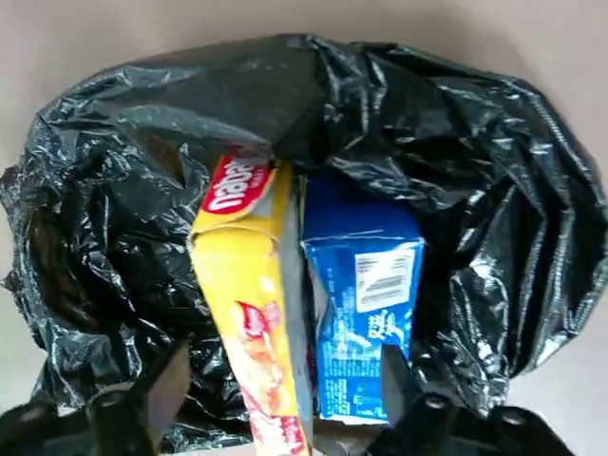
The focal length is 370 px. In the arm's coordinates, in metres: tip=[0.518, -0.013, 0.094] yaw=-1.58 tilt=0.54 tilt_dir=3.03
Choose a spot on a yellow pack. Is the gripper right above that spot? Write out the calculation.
Yellow pack: at (248, 323)
Going straight down, the gripper lands at: (287, 346)
Error right in the picture ≈ -0.014 m
Error up in the picture ≈ 0.018 m
Picture right, in the arm's axes = (cos(yaw), sin(yaw)) = (cos(-1.58), sin(-1.58)) = (-0.009, -1.000)
Picture up, in the arm's axes = (-sin(yaw), cos(yaw)) = (1.000, -0.009)
Move = error right × picture right + error up × picture up = -0.014 × (-0.009, -1.000) + 0.018 × (1.000, -0.009) = (0.018, 0.014) m
New position = tip + move = (0.518, -0.013) + (0.018, 0.014) = (0.536, 0.001) m
Length of the move = √(0.018² + 0.014²) = 0.023 m
Lined up (within 0.02 m)? 0.023 ≥ 0.02, so no
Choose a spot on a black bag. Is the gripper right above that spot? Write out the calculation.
Black bag: at (475, 161)
Going straight down, the gripper lands at: (287, 346)
Error right in the picture ≈ 0.077 m
Error up in the picture ≈ 0.064 m
Picture right, in the arm's axes = (cos(yaw), sin(yaw)) = (cos(-1.58), sin(-1.58)) = (-0.009, -1.000)
Picture up, in the arm's axes = (-sin(yaw), cos(yaw)) = (1.000, -0.009)
Move = error right × picture right + error up × picture up = 0.077 × (-0.009, -1.000) + 0.064 × (1.000, -0.009) = (0.063, -0.078) m
New position = tip + move = (0.518, -0.013) + (0.063, -0.078) = (0.581, -0.091) m
Length of the move = √(0.063² + (-0.078)²) = 0.100 m
Lined up (within 0.02 m)? 0.100 ≥ 0.02, so no
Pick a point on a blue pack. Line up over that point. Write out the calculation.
Blue pack: at (367, 304)
Going straight down, the gripper lands at: (287, 346)
Error right in the picture ≈ 0.036 m
Error up in the picture ≈ -0.002 m
Picture right, in the arm's axes = (cos(yaw), sin(yaw)) = (cos(-1.58), sin(-1.58)) = (-0.009, -1.000)
Picture up, in the arm's axes = (-sin(yaw), cos(yaw)) = (1.000, -0.009)
Move = error right × picture right + error up × picture up = 0.036 × (-0.009, -1.000) + (-0.002) × (1.000, -0.009) = (-0.002, -0.036) m
New position = tip + move = (0.518, -0.013) + (-0.002, -0.036) = (0.516, -0.049) m
Length of the move = √((-0.002)² + (-0.036)²) = 0.036 m
Lined up already (within 0.02 m)? 0.036 ≥ 0.02, so no
